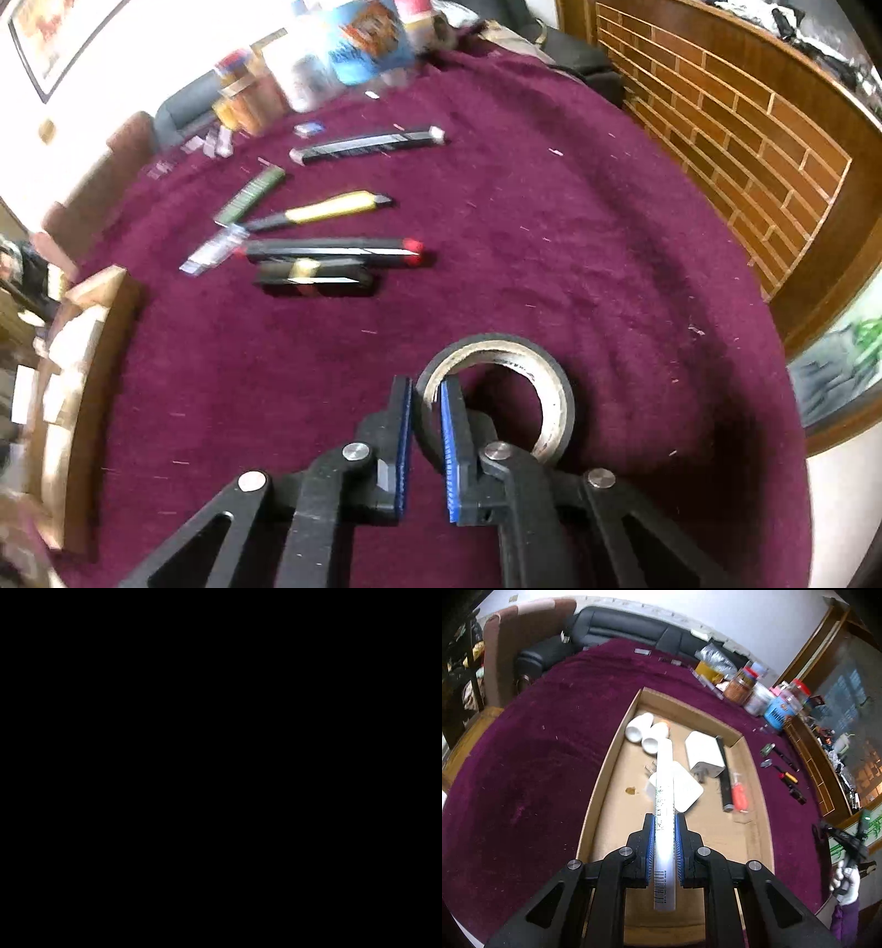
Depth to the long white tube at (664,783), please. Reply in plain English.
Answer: About 13.4 cm.
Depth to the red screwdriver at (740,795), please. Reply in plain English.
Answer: About 23.4 cm.
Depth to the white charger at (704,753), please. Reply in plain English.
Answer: About 22.2 cm.
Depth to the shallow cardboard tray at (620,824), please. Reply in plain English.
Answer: About 15.4 cm.
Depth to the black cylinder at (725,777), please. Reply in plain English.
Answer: About 23.6 cm.
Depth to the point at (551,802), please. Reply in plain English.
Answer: About 13.6 cm.
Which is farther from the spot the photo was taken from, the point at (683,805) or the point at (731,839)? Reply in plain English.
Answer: The point at (731,839) lies farther out.
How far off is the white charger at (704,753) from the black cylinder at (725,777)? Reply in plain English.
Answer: Close to 5.0 cm.
